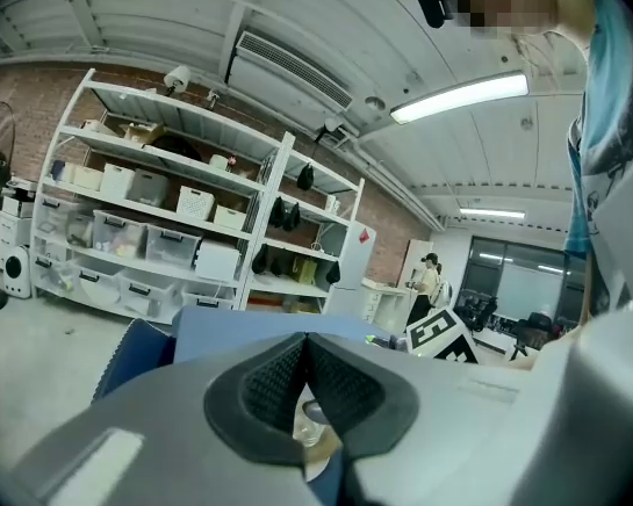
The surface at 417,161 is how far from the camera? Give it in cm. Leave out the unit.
243
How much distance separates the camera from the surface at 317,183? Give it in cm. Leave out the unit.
207
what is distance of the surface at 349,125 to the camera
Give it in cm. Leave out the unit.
187
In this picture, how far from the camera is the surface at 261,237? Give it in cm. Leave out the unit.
140
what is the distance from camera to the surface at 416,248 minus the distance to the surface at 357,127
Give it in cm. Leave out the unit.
157
